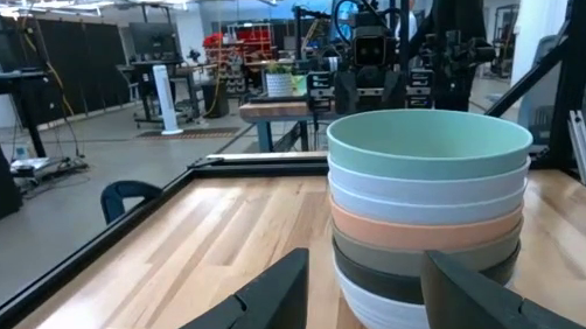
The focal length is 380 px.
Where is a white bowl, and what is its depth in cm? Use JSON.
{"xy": [411, 191], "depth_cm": 23.2}
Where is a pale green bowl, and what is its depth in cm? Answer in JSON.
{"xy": [424, 145], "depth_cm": 35.3}
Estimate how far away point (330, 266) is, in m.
0.454
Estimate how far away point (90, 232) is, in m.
2.630
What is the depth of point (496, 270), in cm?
26.7
